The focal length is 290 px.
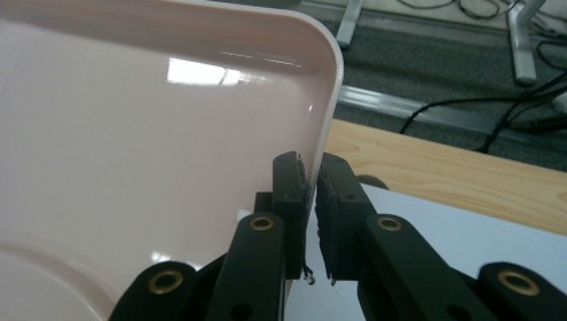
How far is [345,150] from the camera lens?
312mm

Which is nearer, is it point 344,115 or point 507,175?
point 507,175

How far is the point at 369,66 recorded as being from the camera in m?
1.220

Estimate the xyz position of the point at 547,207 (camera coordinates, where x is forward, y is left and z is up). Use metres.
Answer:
(0.277, -0.254, -0.046)

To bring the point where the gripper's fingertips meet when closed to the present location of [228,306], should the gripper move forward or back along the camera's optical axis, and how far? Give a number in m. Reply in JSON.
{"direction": "back", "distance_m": 0.065}

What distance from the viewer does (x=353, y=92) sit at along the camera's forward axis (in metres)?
1.164

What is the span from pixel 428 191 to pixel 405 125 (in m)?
0.863

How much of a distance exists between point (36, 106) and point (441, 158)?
1.153 ft

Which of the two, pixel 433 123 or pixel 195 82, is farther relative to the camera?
pixel 433 123

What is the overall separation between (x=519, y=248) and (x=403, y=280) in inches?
10.33

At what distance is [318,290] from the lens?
0.227 m

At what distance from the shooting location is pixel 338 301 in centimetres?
22.3

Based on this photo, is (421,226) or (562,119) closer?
(421,226)

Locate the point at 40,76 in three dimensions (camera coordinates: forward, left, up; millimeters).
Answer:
(190, 160, 55)

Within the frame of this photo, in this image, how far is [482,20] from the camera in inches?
52.87

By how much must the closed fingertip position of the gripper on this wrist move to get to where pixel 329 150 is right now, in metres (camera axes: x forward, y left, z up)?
(0.200, -0.041, 0.017)

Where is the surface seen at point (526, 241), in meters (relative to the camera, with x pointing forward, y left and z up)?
(0.243, -0.205, -0.069)

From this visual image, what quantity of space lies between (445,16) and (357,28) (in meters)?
0.435

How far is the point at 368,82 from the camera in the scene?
46.55 inches

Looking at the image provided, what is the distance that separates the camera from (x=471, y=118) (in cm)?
109.6

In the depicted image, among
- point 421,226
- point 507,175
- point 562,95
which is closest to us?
point 421,226

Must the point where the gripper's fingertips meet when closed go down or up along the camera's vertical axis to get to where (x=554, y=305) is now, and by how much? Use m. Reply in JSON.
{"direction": "down", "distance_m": 0.018}

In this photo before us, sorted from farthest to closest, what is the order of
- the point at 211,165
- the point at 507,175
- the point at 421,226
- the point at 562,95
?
the point at 562,95 → the point at 507,175 → the point at 421,226 → the point at 211,165

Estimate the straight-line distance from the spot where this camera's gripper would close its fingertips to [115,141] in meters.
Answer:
0.132

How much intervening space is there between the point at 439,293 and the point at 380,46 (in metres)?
1.391

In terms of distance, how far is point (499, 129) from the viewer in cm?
105.9

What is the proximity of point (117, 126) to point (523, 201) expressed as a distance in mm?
358
